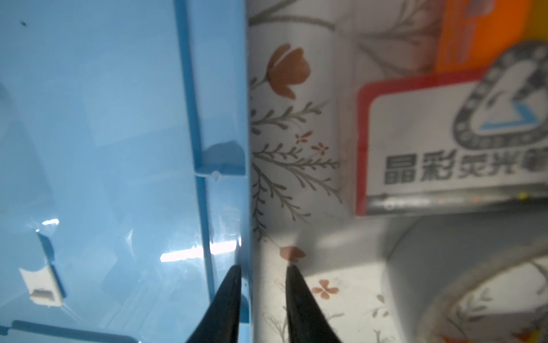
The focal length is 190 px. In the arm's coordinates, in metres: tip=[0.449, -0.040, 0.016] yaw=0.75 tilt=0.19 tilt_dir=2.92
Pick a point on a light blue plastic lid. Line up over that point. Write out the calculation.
Light blue plastic lid: pixel (88, 119)
Where the gripper would land: (262, 271)
Offset right in the picture ~ -0.070 m
Offset up in the picture ~ 0.070 m
Picture right, in the arm's axes = (cos(yaw), sin(yaw)) = (cos(0.75), sin(0.75)) = (0.732, 0.682)
Picture up, in the arm's axes = (-sin(yaw), cos(yaw)) = (-0.682, 0.732)
Move = offset right * picture right + offset up * picture up = -0.070 * (0.732, 0.682) + 0.070 * (-0.682, 0.732) = (-0.099, 0.003) m
New position = tip + move = (0.449, -0.040) + (-0.099, 0.003) = (0.350, -0.037) m
Length of the move = sqrt((-0.099)**2 + 0.003**2) = 0.099 m
Lined up before the move (within 0.02 m)? 0.099 >= 0.02, so no
